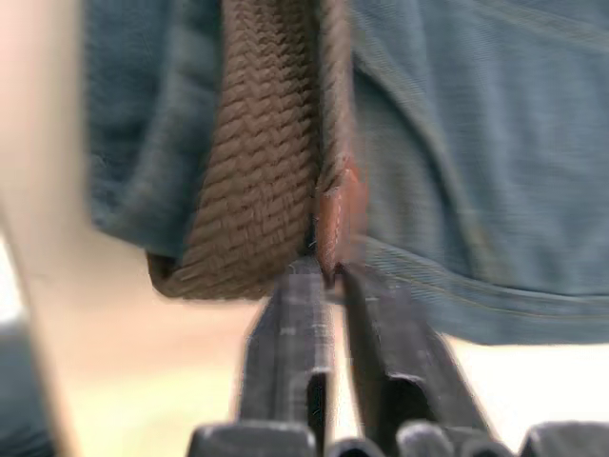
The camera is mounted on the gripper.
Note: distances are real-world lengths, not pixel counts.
- Judging from the image, how far is pixel (540, 153) from pixel (481, 171)? A rough figure will do. Write numbers in words.
- Thirty-eight millimetres.
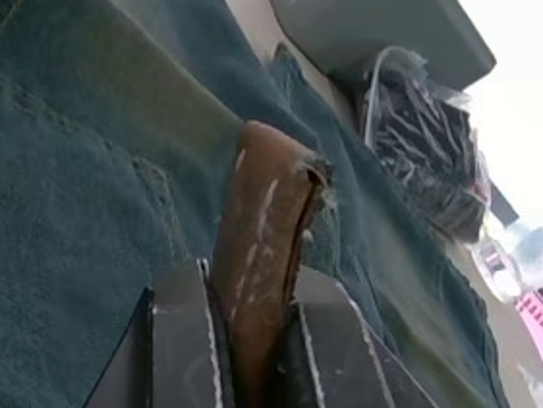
- Judging from the image, how far is pixel (118, 122) from pixel (118, 202)? A rough figure will do. Write numbers in words.
- Thirty-four millimetres.
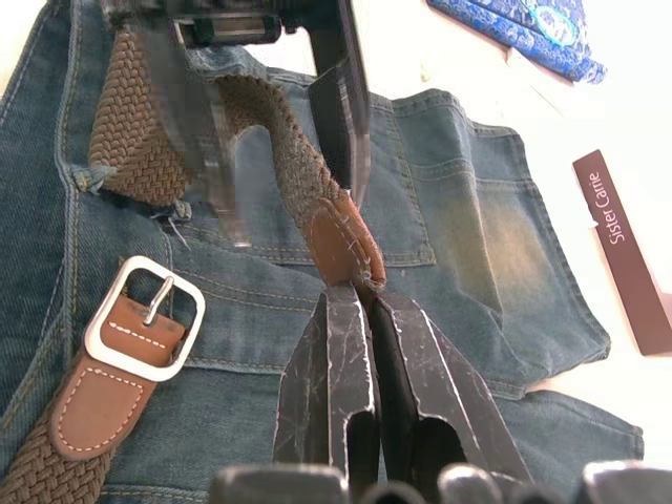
- Judging from the image, how far is pixel (381, 48) from pixel (569, 38)? A rough figure will do. Write numbers in words.
- Four hundred thirty-one millimetres.
